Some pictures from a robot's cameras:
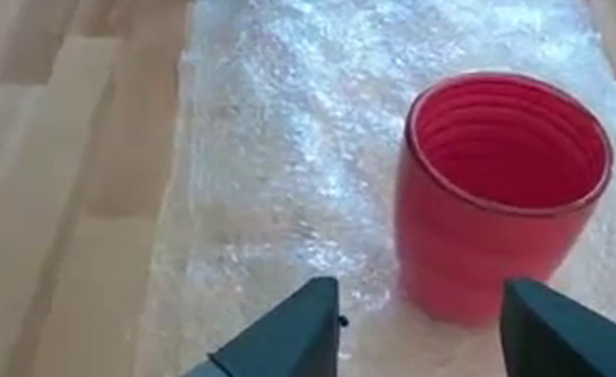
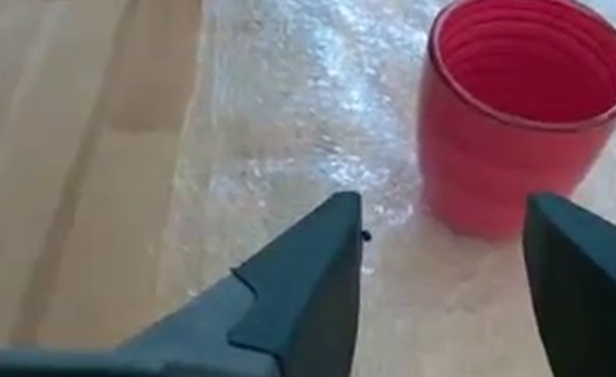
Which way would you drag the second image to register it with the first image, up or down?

down

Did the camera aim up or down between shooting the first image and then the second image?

down

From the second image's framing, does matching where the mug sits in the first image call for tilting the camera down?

no

